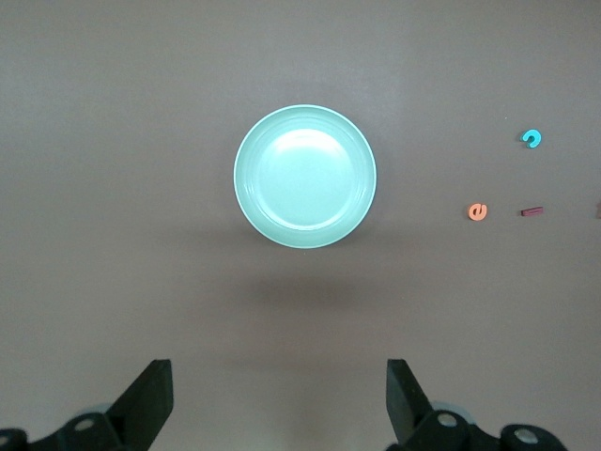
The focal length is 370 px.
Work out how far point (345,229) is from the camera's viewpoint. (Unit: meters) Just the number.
0.519
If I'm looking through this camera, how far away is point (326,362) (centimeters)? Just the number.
58.5
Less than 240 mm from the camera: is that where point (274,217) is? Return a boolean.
false
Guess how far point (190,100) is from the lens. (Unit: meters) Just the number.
0.510
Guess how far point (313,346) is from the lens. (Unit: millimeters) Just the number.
580
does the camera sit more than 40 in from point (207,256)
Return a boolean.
false
